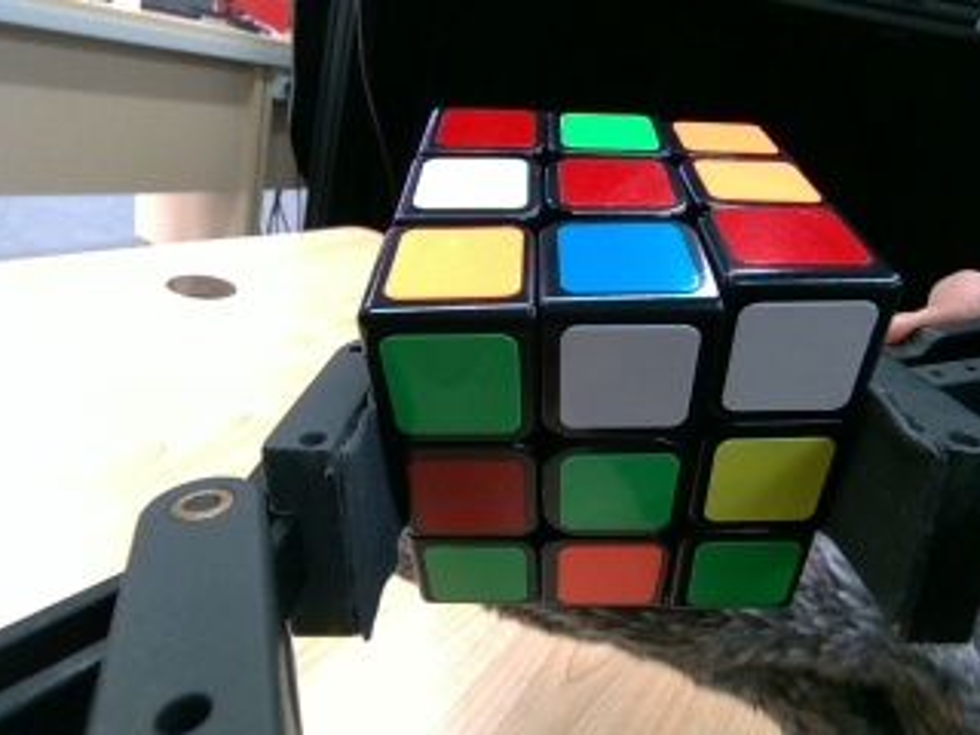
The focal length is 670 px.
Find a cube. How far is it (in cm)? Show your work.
Pixel: (626, 369)
Edges: (364, 352), (869, 365)
Size in pixels = √((869 − 364)² + (365 − 352)²) = 505 px
Actual size ≈ 5.9 cm
Depth = focal length × actual size / size in pixels = 670 × 5.9 / 505 = 7.8 cm
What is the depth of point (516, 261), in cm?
7.8
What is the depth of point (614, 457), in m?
0.084
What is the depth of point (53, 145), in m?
1.456
